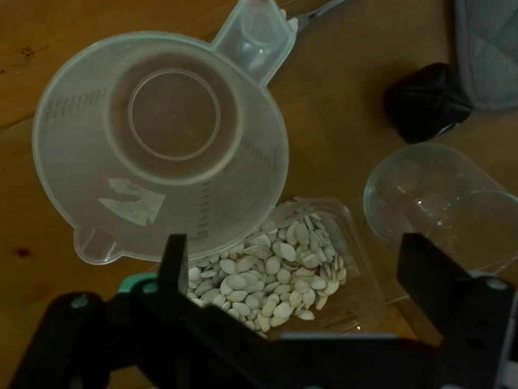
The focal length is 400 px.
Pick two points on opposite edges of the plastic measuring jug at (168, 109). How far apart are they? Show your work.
Real size ≈ 12.8 cm
Edges: (146, 31), (209, 254)
Size in the image = sqrt((209 - 146)^2 + (254 - 31)^2) = 232 px
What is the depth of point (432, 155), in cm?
32.6
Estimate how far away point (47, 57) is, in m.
0.30
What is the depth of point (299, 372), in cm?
7.4
